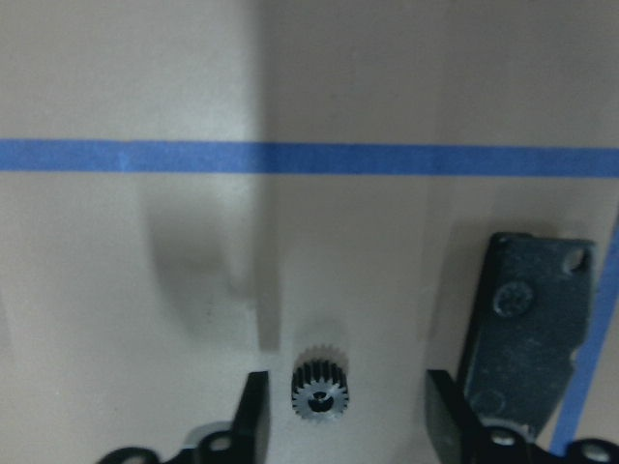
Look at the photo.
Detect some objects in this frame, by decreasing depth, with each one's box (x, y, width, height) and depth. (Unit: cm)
- blue tape: [550, 218, 69, 237]; 18.3 cm
- small metal gear: [292, 360, 57, 61]; 18.2 cm
- blue tape: [0, 139, 619, 39]; 15.2 cm

